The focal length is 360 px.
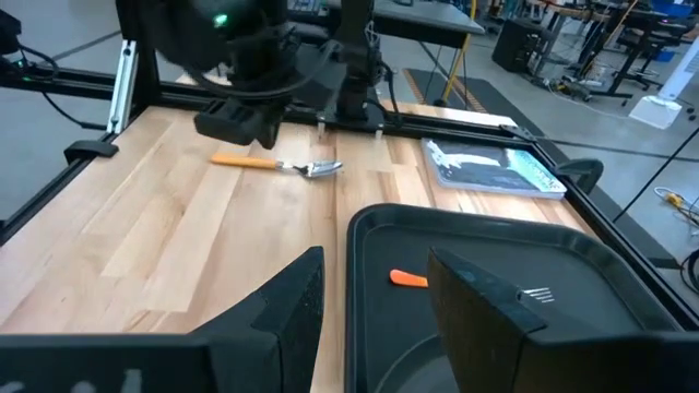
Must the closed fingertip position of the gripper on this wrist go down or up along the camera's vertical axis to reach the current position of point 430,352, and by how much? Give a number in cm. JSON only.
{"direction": "down", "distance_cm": 11.3}

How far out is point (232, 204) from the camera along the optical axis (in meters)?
0.448

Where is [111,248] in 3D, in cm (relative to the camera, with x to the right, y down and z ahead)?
(-24.4, 5.2, 36.4)

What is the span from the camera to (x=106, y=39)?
300.5 centimetres

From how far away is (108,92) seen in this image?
60.8 centimetres

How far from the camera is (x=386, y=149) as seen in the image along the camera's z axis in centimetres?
62.7

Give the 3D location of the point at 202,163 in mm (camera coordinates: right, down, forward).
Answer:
(-209, -51, 509)

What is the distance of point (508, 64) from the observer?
4364 mm

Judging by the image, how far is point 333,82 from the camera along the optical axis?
0.346 m

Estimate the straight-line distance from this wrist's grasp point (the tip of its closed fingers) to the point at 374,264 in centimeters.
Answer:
29.7

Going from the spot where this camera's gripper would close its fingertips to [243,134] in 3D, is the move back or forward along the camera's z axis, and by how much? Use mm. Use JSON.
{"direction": "forward", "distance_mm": 203}

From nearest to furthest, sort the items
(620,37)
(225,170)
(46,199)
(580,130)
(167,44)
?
(167,44), (46,199), (225,170), (580,130), (620,37)

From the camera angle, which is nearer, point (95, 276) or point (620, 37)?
point (95, 276)

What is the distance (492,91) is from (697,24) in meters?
2.127

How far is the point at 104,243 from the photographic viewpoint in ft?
1.202

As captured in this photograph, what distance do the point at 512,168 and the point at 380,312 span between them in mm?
410

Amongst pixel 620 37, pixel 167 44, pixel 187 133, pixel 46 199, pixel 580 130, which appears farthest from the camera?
pixel 620 37

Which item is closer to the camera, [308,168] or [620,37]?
[308,168]

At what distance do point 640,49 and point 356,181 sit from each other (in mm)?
4677

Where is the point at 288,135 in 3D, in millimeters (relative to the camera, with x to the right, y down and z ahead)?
(-100, -108, 609)

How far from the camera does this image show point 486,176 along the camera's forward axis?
587mm

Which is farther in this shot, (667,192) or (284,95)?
(667,192)

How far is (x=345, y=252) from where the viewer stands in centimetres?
41.4

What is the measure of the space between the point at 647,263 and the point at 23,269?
0.700 m

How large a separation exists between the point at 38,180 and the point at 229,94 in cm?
34.3

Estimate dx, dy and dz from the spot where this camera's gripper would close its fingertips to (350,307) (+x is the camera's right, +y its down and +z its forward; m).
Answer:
(-0.008, 0.083, 0.222)

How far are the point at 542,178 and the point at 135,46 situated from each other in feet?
2.313
